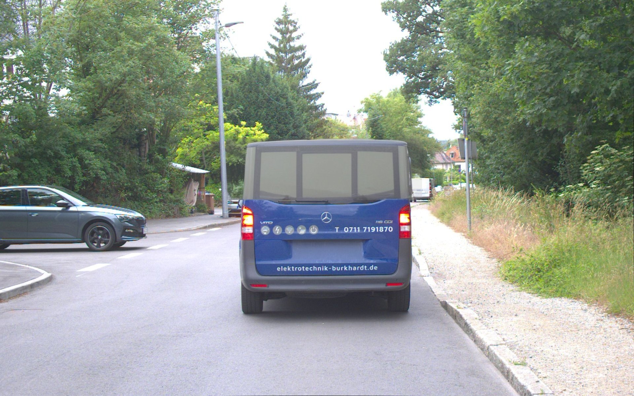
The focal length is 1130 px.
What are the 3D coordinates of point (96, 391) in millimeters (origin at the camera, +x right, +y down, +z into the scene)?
(-1557, 1401, 8054)

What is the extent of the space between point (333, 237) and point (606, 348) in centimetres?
320

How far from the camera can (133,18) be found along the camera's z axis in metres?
39.2

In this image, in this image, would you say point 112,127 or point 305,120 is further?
point 305,120

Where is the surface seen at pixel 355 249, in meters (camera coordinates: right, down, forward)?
(0.42, 0.57, 11.73)

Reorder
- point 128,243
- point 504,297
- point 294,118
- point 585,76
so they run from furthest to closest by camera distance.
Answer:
point 294,118 → point 128,243 → point 585,76 → point 504,297

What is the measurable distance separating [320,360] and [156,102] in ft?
94.8

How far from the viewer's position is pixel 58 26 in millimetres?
35419

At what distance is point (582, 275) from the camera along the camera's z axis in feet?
45.7

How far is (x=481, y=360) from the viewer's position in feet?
30.6

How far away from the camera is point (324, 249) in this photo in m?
11.8

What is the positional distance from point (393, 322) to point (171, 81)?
2750 cm

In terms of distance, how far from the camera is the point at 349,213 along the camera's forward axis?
1160cm

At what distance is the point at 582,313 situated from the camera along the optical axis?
11.7m

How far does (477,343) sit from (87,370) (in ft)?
11.7

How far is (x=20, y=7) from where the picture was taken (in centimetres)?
3429

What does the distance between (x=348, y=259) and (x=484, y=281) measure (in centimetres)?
517

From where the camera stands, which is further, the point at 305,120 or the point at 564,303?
the point at 305,120

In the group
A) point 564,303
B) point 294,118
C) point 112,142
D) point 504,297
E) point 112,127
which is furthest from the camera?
point 294,118

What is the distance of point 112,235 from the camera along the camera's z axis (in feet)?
79.5

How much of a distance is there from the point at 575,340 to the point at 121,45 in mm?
30424

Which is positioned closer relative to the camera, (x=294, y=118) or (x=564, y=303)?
(x=564, y=303)

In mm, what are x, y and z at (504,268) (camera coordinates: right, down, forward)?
(3059, 1188, 18237)
